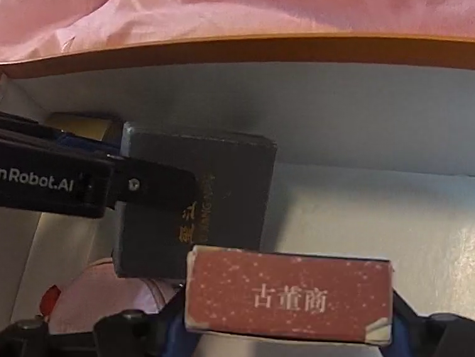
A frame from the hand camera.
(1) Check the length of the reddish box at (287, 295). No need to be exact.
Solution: 5 cm
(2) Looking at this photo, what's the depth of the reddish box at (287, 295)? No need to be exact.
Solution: 11 cm
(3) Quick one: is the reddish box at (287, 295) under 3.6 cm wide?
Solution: yep
